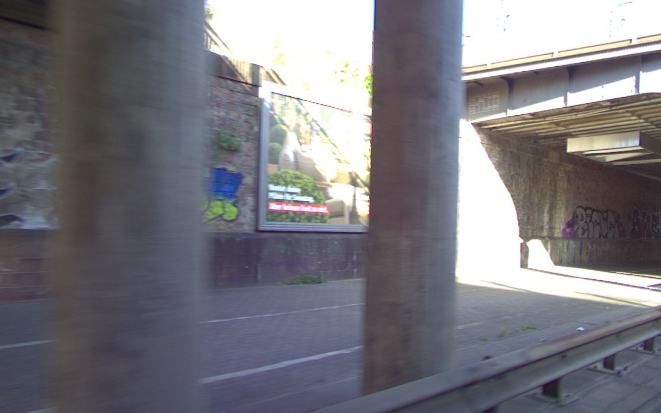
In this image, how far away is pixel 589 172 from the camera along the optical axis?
72.1 ft

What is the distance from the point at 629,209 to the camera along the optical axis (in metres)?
25.5

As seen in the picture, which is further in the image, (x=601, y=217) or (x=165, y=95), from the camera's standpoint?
(x=601, y=217)

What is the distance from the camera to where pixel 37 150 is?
23.9 ft

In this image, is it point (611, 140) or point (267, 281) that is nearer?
point (267, 281)

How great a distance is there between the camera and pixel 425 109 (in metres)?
3.31

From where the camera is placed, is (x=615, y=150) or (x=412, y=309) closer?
(x=412, y=309)

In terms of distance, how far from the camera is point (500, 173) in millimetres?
16780

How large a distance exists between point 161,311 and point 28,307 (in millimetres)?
1839

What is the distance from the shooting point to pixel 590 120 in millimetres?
15701

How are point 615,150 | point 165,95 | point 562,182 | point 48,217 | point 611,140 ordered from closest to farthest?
point 165,95
point 48,217
point 611,140
point 615,150
point 562,182

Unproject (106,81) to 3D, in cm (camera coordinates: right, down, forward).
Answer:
(-84, -45, 186)

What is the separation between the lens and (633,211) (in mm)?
25897

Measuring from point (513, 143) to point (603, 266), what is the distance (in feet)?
18.8

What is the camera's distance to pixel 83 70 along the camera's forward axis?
1.86 m

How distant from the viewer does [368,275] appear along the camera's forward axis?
11.3ft

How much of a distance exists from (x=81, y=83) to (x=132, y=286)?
6892 mm

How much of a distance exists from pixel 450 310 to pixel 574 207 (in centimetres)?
1535

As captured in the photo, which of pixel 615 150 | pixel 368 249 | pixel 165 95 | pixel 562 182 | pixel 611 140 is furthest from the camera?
pixel 562 182

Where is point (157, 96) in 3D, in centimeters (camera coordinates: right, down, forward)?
(-68, -41, 195)

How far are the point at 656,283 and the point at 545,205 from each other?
5.89m

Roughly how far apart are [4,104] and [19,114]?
0.74 ft

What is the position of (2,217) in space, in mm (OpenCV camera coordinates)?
(-4713, 153, 6914)
